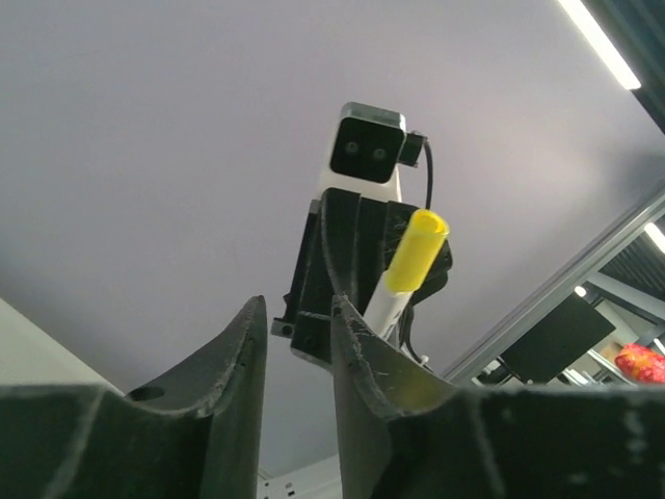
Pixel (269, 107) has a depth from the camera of 69.3 centimetres.
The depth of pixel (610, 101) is 74.4 centimetres.
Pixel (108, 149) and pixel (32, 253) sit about 22.1 centimetres from each other.
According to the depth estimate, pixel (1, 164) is 66.9 centimetres from the camera.
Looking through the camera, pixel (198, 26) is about 65.2 centimetres away.
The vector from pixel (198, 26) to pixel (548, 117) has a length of 56.6 centimetres.
